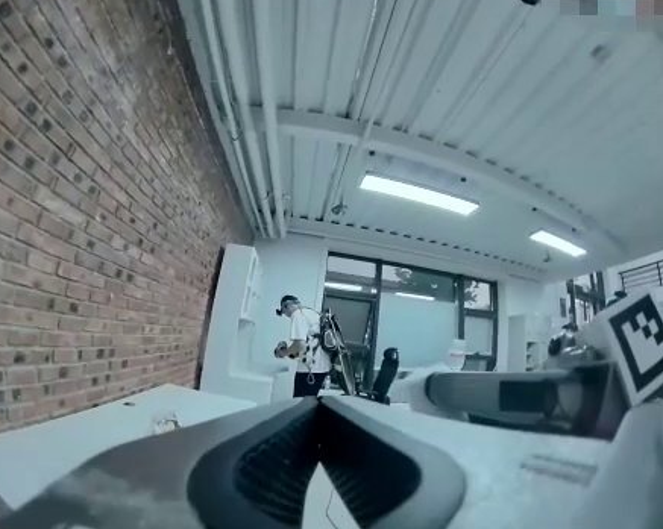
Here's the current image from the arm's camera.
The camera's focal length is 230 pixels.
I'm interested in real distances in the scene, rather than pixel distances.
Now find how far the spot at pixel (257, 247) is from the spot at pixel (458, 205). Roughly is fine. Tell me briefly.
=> Around 2.6 metres, point to point.
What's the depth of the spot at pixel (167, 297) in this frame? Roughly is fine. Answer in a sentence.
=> It's about 1.2 metres away.
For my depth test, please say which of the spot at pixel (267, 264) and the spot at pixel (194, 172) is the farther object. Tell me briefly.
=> Probably the spot at pixel (267, 264).
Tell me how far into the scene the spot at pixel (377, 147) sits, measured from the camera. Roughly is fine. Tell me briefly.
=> 1.8 metres.
